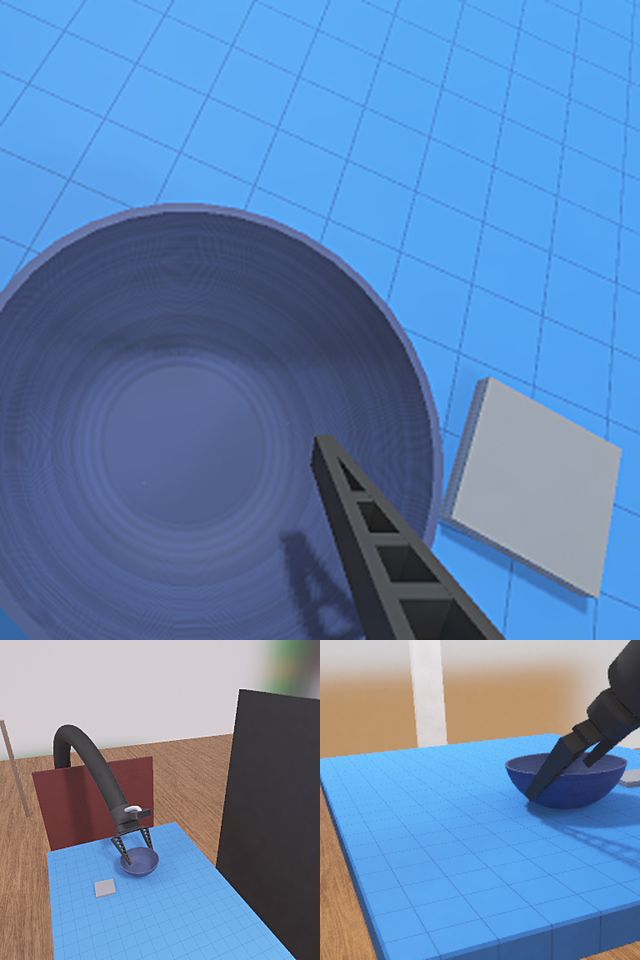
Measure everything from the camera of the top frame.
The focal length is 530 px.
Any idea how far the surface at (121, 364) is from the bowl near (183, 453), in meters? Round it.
Approx. 0.04 meters
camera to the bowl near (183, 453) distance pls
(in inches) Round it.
Approx. 7 inches
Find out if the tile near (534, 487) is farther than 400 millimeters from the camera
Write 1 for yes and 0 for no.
0
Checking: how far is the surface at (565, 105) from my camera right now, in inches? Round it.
Approx. 13 inches
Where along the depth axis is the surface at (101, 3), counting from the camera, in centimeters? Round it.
Approx. 23 centimeters
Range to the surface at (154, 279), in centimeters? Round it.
Approx. 17 centimeters
